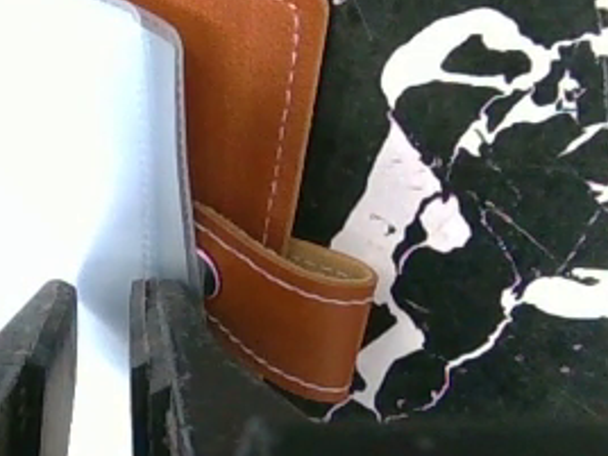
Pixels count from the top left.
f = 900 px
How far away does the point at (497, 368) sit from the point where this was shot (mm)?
Approximately 141 mm.
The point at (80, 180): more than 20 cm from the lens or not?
No.
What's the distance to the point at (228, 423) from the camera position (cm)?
Approximately 8.6 cm.
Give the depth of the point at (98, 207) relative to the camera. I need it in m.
Approximately 0.145 m.
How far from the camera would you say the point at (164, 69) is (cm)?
Approximately 13.3 cm.
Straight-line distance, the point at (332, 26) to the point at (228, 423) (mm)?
Approximately 66 mm.
